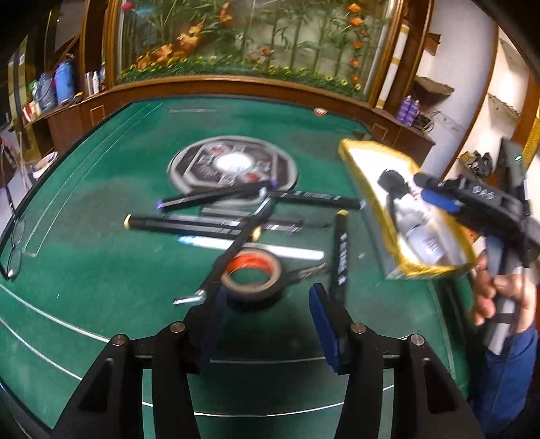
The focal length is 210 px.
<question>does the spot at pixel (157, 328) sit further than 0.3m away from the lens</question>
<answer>No.</answer>
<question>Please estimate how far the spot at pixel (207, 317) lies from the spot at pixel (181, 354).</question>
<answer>0.023m.</answer>
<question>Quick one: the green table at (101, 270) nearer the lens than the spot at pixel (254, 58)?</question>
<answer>Yes.</answer>
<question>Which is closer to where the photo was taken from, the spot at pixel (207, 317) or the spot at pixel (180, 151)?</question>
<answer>The spot at pixel (207, 317).</answer>
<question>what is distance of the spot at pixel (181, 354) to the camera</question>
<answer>0.064m.</answer>
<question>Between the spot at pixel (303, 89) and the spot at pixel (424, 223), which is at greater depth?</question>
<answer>The spot at pixel (303, 89).</answer>
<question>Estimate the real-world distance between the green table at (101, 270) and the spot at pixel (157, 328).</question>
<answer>0.088m.</answer>
